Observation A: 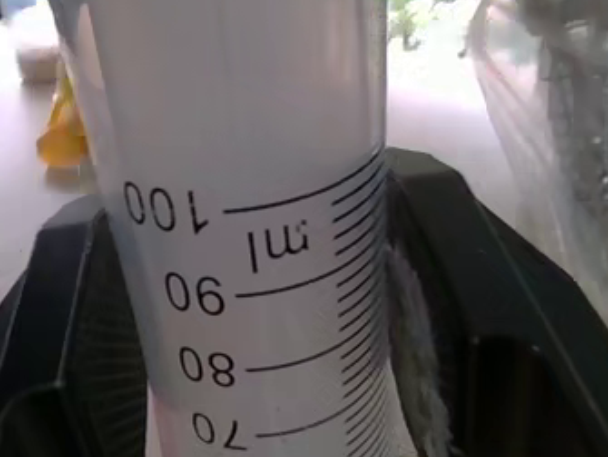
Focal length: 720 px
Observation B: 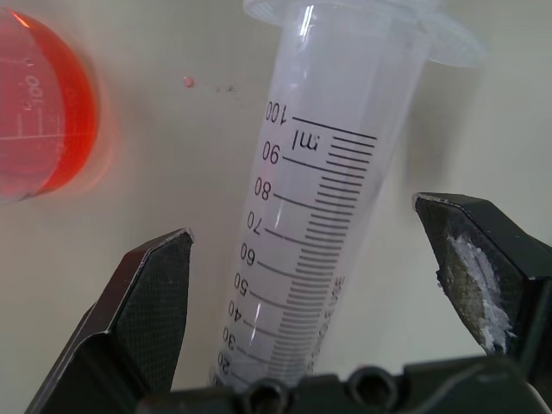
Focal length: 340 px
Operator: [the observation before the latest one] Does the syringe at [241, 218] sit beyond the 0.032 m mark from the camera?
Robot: Yes.
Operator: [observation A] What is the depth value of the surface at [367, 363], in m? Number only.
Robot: 0.088
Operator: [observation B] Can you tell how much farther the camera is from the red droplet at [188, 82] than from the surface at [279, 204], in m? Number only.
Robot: 0.032
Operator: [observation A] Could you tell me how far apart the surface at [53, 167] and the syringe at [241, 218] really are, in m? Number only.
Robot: 0.470
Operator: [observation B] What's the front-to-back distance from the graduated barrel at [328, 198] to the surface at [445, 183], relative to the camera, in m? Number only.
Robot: 0.027
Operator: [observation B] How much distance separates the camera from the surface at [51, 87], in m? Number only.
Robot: 0.104
